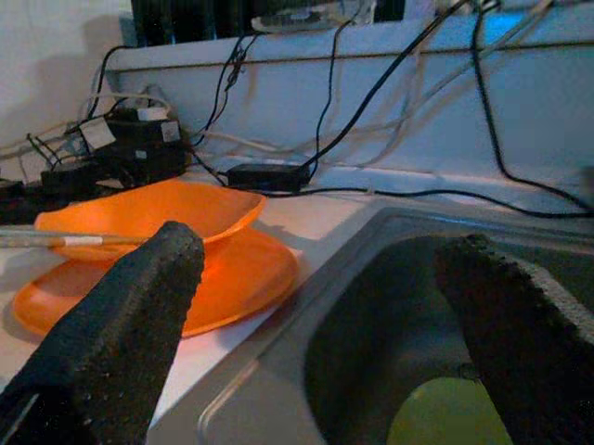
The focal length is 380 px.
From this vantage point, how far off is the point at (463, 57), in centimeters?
Roughly 44.9 centimeters
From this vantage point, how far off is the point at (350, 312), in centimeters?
Roughly 33.7 centimeters
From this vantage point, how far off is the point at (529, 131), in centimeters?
Roughly 44.6 centimeters
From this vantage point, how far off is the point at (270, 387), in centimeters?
Roughly 22.4 centimeters
